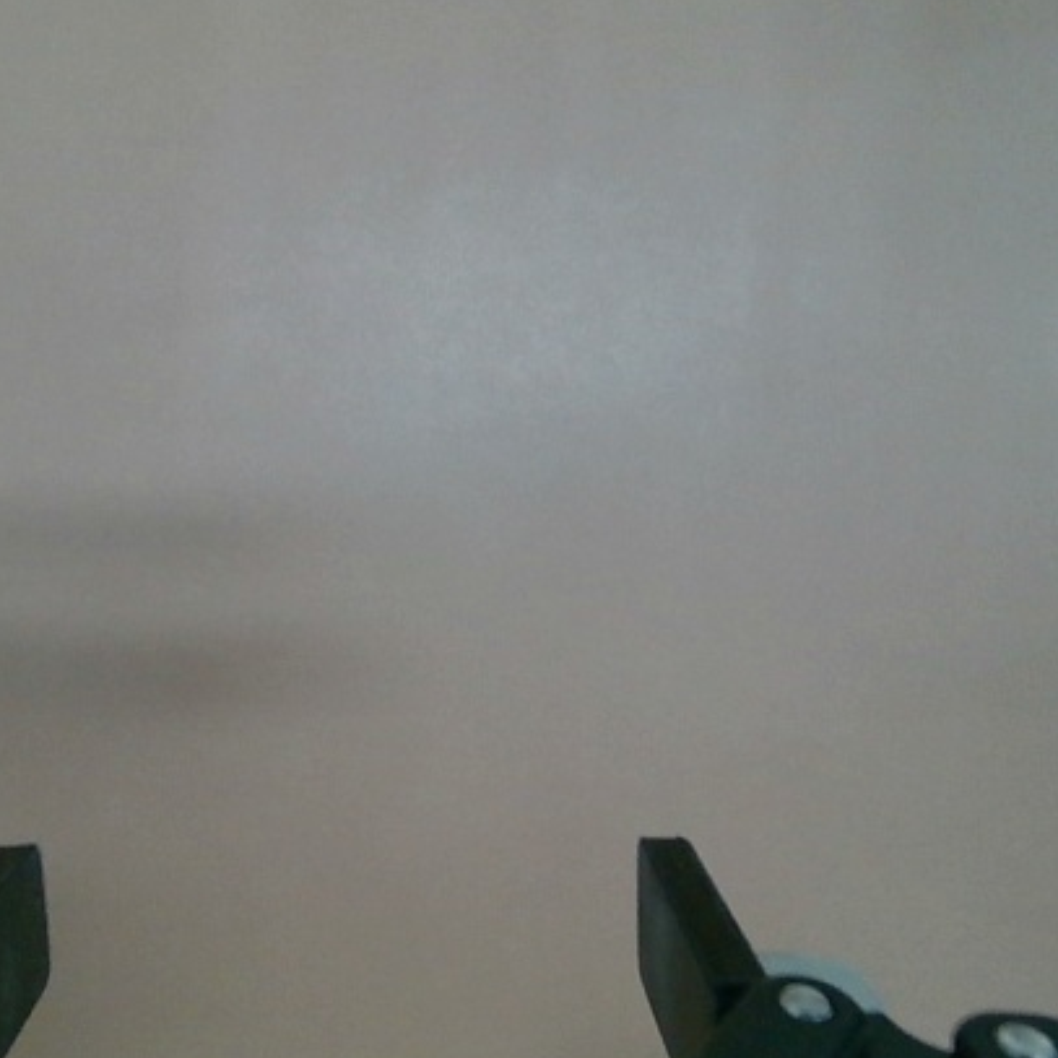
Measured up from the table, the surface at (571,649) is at 0.0 cm.
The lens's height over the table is 59.4 cm.
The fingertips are 43.6 cm off the table.
